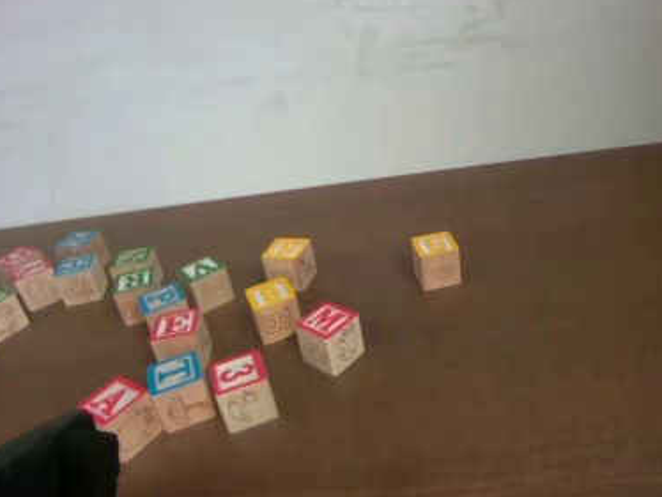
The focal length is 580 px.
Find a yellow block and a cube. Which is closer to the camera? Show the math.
Yellow block: at (268, 294), depth ≈ 40.0 cm
Cube: at (181, 395), depth ≈ 32.8 cm
Depths: 32.8 < 40.0
Closer to the camera: cube
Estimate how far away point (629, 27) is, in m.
0.565
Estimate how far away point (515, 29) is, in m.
0.562
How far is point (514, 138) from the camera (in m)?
0.617
